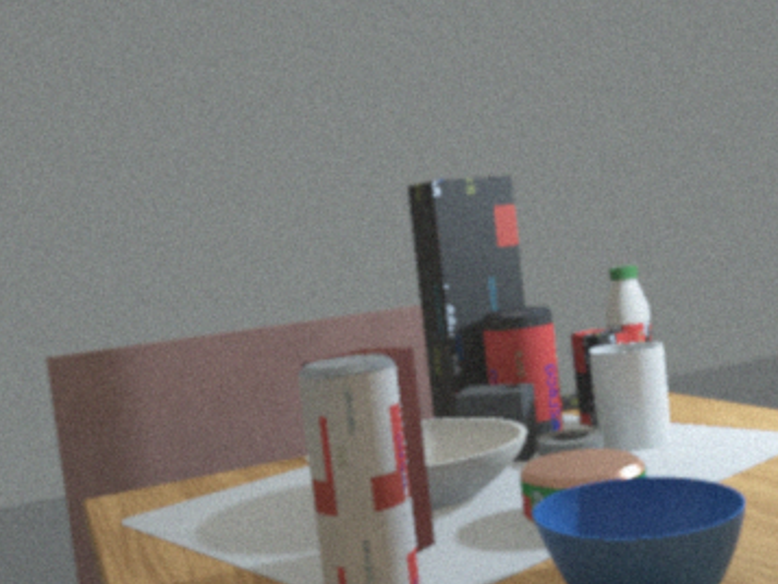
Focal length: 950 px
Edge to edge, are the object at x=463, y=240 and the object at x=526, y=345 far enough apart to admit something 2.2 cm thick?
nope

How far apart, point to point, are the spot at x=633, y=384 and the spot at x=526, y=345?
roughly 11.6 cm

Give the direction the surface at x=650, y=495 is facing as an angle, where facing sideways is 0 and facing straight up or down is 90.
roughly 16°

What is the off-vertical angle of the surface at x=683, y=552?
roughly 16°

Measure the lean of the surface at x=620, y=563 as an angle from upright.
roughly 18°

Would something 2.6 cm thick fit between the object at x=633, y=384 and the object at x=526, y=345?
yep

